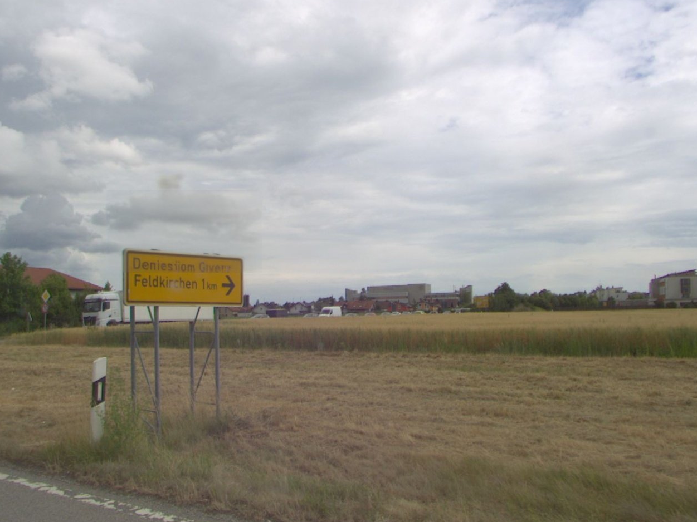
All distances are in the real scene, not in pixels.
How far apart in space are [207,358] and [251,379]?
208 inches

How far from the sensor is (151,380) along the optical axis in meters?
12.8

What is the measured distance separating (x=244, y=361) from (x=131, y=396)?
7145 millimetres

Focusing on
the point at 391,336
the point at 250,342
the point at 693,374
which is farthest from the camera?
the point at 250,342

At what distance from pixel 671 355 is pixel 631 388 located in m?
7.92

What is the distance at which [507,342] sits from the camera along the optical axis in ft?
63.3

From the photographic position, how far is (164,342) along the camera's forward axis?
82.4 feet

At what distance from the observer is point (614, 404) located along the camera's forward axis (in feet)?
30.7

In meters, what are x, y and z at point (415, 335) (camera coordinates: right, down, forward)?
(2.53, 2.73, 20.95)

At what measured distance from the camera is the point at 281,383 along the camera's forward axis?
12112 mm

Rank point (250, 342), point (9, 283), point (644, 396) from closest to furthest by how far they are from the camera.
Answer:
point (644, 396)
point (250, 342)
point (9, 283)

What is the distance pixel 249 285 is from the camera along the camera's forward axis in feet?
26.2

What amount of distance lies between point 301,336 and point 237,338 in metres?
2.92

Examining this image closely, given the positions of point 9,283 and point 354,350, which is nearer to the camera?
point 354,350

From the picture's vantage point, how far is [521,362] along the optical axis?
1639cm

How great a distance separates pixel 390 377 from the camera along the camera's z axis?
12804mm

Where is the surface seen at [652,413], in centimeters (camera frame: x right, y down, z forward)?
(465, 227, 873)

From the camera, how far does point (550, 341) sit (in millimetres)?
18992

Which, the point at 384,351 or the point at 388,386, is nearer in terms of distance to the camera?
the point at 388,386

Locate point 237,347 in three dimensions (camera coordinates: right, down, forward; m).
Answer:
(-4.83, 3.59, 23.12)

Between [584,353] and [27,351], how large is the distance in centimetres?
2132

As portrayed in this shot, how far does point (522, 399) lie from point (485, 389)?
0.94 metres

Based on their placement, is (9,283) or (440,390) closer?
(440,390)
